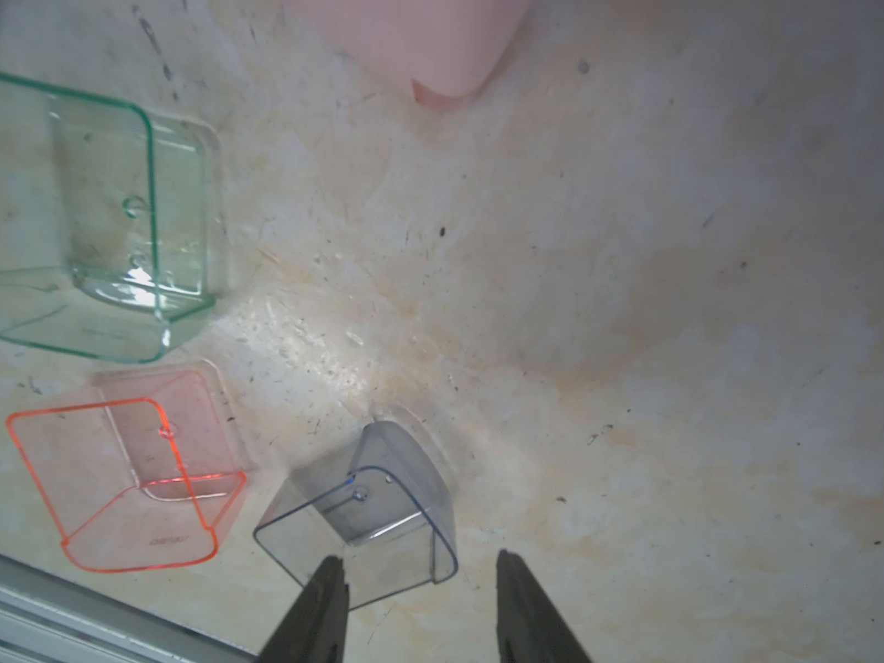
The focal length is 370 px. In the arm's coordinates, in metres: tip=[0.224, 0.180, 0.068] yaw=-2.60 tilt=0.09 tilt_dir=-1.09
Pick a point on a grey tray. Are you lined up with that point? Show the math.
Grey tray: at (361, 517)
Where the gripper would land: (426, 432)
Gap right in the image ≈ -0.028 m
Gap up in the image ≈ -0.041 m
Image right, in the arm's axes = (cos(yaw), sin(yaw)) = (cos(-2.60), sin(-2.60)) = (-0.857, -0.516)
Image up, in the arm's axes = (-sin(yaw), cos(yaw)) = (0.516, -0.857)
Move = gap right × image right + gap up × image up = -0.028 × (-0.857, -0.516) + (-0.041) × (0.516, -0.857) = (0.003, 0.050) m
Target = tip + move = (0.224, 0.180) + (0.003, 0.050) = (0.227, 0.230) m
Distance to move = √(0.003² + 0.050²) = 0.050 m
Lined up (within 0.02 m)? 0.050 ≥ 0.02, so no
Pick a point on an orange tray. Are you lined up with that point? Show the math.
Orange tray: at (131, 482)
Where the gripper would land: (426, 432)
Gap right in the image ≈ -0.125 m
Gap up in the image ≈ -0.023 m
Image right, in the arm's axes = (cos(yaw), sin(yaw)) = (cos(-2.60), sin(-2.60)) = (-0.857, -0.516)
Image up, in the arm's axes = (-sin(yaw), cos(yaw)) = (0.516, -0.857)
Move = gap right × image right + gap up × image up = -0.125 × (-0.857, -0.516) + (-0.023) × (0.516, -0.857) = (0.095, 0.084) m
Target = tip + move = (0.224, 0.180) + (0.095, 0.084) = (0.319, 0.264) m
Distance to move = √(0.095² + 0.084²) = 0.127 m
Lined up (within 0.02 m)? 0.127 ≥ 0.02, so no
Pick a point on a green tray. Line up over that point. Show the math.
Green tray: at (68, 200)
Where the gripper would land: (426, 432)
Gap right in the image ≈ -0.113 m
Gap up in the image ≈ 0.081 m
Image right, in the arm's axes = (cos(yaw), sin(yaw)) = (cos(-2.60), sin(-2.60)) = (-0.857, -0.516)
Image up, in the arm's axes = (-sin(yaw), cos(yaw)) = (0.516, -0.857)
Move = gap right × image right + gap up × image up = -0.113 × (-0.857, -0.516) + 0.081 × (0.516, -0.857) = (0.139, -0.011) m
Target = tip + move = (0.224, 0.180) + (0.139, -0.011) = (0.363, 0.169) m
Distance to move = √(0.139² + (-0.011)²) = 0.139 m
Lined up before moving (within 0.02 m)? 0.139 ≥ 0.02, so no
